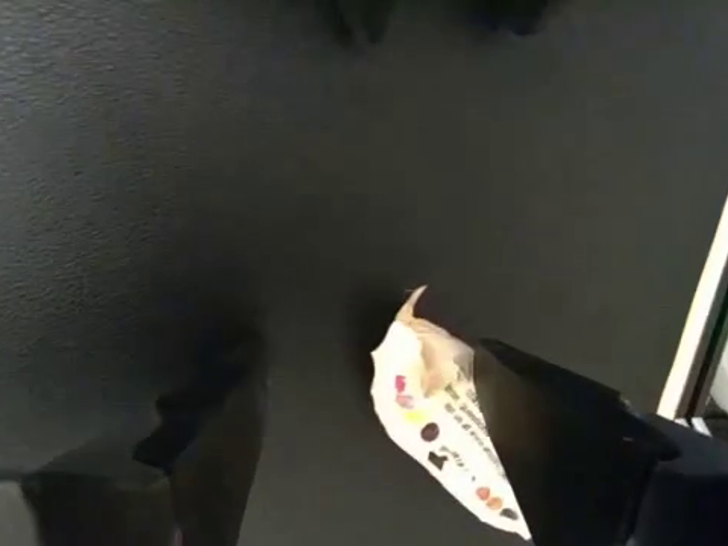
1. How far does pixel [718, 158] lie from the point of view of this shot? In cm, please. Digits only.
15.3
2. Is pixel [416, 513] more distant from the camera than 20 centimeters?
no
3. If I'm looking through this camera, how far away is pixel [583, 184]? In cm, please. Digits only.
12.9
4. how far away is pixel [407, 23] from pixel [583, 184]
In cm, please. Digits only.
6.3
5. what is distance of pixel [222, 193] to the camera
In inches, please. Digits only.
3.4
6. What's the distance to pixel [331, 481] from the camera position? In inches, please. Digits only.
4.6
